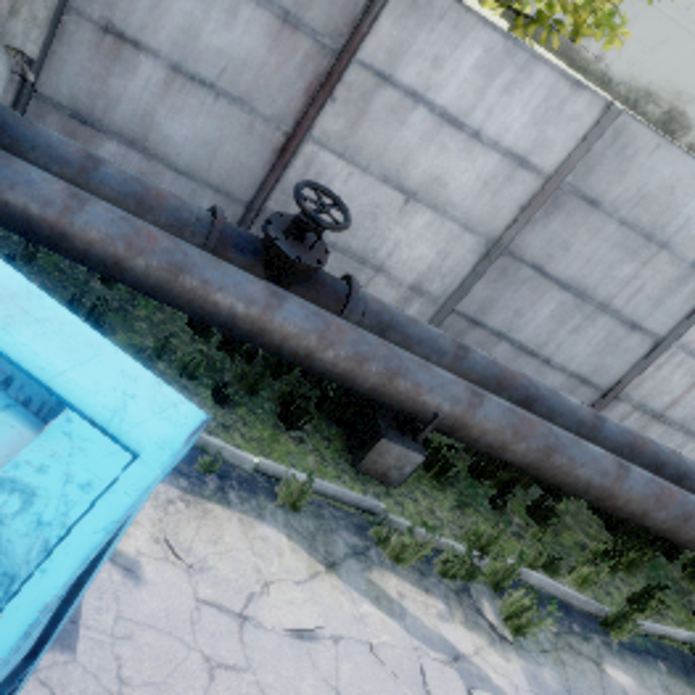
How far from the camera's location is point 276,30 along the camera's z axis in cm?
968

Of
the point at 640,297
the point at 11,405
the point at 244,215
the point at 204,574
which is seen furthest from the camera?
the point at 640,297

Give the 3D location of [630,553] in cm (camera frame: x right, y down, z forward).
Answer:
(335, 260, 1092)

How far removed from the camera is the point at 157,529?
21.4 ft

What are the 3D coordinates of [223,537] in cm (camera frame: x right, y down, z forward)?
(-104, 162, 695)

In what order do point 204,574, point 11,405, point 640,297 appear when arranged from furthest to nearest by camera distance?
point 640,297, point 204,574, point 11,405

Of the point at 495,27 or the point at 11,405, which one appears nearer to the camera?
the point at 11,405

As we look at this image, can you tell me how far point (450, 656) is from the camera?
24.8 ft

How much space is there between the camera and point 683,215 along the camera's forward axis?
459 inches

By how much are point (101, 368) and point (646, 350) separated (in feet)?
36.1

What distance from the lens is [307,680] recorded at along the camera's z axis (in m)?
6.22

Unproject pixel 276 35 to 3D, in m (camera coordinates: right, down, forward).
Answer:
(-0.85, -3.17, 9.72)

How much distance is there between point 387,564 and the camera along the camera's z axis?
319 inches

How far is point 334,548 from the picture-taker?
7790 millimetres

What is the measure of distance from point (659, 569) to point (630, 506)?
2.37 metres

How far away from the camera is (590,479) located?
963 cm

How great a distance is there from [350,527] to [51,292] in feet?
12.4

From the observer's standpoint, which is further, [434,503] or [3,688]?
[434,503]

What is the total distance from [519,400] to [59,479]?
8257 millimetres

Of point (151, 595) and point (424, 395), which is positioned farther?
point (424, 395)

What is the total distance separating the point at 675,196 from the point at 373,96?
388 cm

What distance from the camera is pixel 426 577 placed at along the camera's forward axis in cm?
833

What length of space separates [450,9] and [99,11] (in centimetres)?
361
